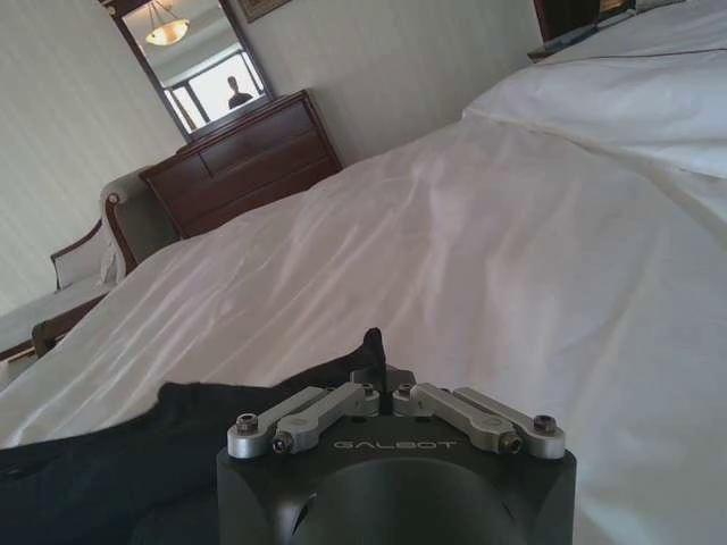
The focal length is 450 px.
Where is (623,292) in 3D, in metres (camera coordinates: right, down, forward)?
(0.215, 0.013, 0.358)

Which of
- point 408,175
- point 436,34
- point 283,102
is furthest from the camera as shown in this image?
point 436,34

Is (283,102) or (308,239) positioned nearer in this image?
(308,239)

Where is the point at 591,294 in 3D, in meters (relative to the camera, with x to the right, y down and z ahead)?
(0.196, 0.015, 0.371)

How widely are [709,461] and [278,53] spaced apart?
3.189 meters

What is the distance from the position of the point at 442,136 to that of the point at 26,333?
9.628ft

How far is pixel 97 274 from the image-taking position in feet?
10.464

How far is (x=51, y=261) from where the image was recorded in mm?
3363

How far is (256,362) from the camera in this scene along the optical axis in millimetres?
518

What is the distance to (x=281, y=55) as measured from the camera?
2917mm

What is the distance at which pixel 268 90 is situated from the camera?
9.674 feet

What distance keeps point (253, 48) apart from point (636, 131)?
283.1cm

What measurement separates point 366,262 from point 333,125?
270.0cm

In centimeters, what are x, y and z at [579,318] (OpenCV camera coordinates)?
(17.8, 3.4, 35.5)

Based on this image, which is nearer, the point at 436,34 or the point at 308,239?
the point at 308,239

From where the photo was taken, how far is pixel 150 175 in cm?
271.0

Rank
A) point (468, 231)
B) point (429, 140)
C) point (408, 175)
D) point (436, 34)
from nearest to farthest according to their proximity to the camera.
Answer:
point (468, 231) < point (408, 175) < point (429, 140) < point (436, 34)

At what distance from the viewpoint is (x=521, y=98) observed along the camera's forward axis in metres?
0.991

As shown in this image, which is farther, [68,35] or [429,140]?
[68,35]

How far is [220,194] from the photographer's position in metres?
2.783

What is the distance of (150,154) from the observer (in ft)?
10.232

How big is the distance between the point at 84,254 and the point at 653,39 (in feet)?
11.615

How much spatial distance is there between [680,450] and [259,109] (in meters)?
2.791
